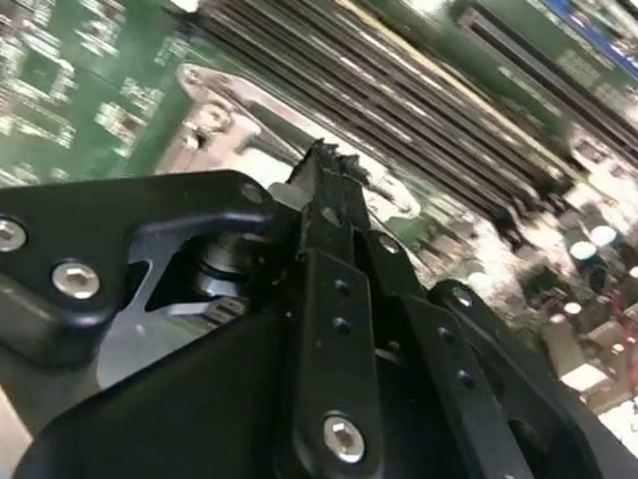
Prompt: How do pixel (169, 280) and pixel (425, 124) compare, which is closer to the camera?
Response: pixel (169, 280)

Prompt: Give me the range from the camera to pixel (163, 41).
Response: about 7 in

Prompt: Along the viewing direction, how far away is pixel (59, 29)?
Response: about 6 in

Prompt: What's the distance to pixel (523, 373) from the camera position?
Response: about 4 in

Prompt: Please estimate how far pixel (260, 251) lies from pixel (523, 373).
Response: about 2 in

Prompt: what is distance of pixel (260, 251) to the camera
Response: about 4 in

